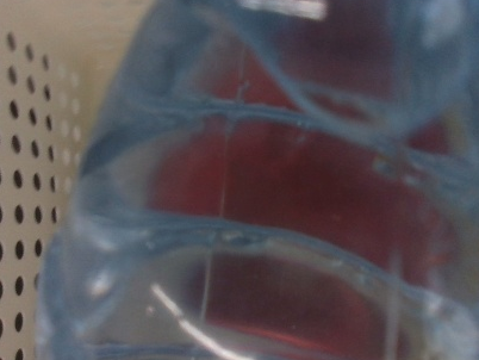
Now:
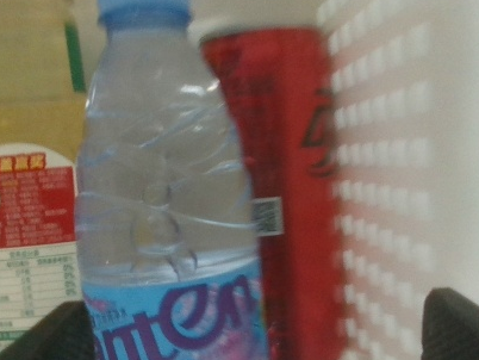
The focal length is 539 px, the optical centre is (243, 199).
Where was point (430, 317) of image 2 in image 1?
on the gripper
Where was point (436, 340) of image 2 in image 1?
on the gripper
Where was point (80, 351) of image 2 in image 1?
on the gripper
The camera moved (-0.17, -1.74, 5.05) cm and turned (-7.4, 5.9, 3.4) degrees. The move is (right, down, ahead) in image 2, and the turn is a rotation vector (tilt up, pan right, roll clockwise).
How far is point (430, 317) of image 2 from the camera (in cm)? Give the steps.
In image 1: it moves with the camera, so can't triangulate
Depth by eye ≈ 11.4 cm
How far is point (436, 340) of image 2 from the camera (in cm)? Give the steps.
In image 1: it moves with the camera, so can't triangulate
Depth by eye ≈ 11.1 cm
